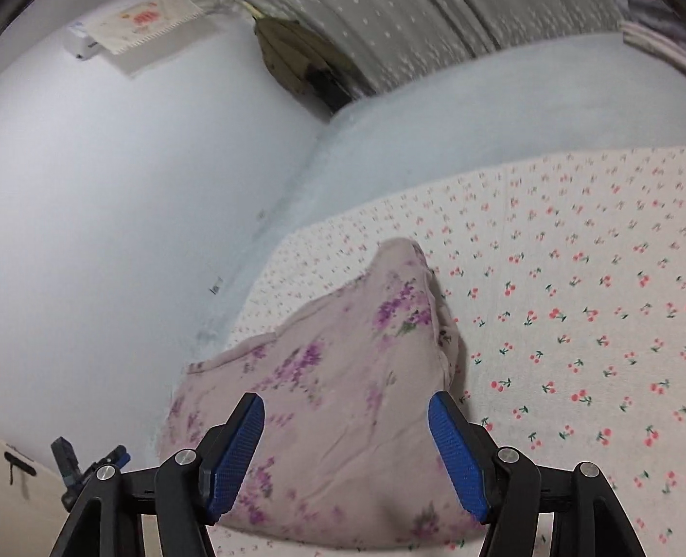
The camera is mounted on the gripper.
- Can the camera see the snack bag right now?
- No
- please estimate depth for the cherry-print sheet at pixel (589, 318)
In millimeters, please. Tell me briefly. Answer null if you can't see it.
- The camera is 218 millimeters from the cherry-print sheet at pixel (589, 318).
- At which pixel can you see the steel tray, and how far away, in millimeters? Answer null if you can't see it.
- null
